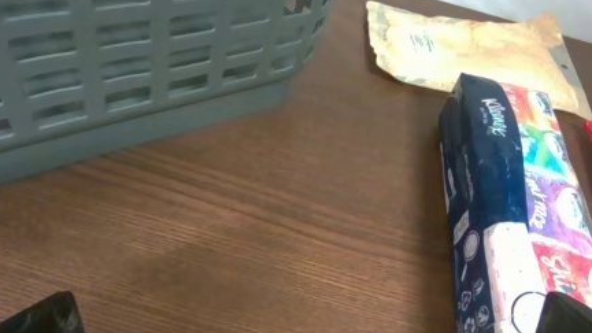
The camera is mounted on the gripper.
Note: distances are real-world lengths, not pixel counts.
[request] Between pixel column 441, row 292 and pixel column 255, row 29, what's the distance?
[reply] 196 mm.
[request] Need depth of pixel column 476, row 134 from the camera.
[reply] 295 mm.
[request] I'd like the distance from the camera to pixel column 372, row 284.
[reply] 262 mm.
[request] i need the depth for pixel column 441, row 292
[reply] 267 mm.
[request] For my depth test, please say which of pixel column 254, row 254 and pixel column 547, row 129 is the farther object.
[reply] Pixel column 547, row 129.
